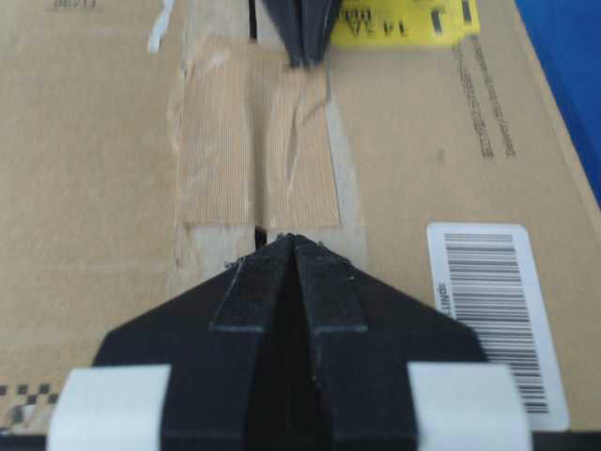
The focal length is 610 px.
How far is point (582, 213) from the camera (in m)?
0.190
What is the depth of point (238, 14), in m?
0.223
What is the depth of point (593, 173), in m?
0.342
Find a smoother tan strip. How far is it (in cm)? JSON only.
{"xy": [255, 160], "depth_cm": 19.2}
